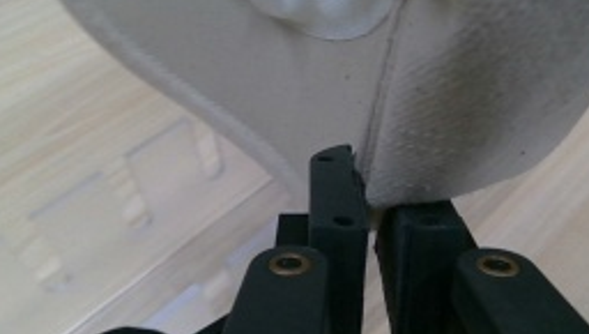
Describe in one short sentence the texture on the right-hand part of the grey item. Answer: It has a fine, bumpy, woven-looking texture.
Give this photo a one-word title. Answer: Gripping
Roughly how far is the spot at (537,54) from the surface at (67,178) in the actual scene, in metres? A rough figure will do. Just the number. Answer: 0.26
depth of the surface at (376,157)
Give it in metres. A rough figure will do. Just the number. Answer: 0.09
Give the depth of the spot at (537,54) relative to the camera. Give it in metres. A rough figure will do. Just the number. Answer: 0.07
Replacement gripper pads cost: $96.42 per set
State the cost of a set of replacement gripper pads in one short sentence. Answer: A set of replacement gripper pads costs $96.42.
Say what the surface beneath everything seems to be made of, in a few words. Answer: Light wood or wood-look laminate
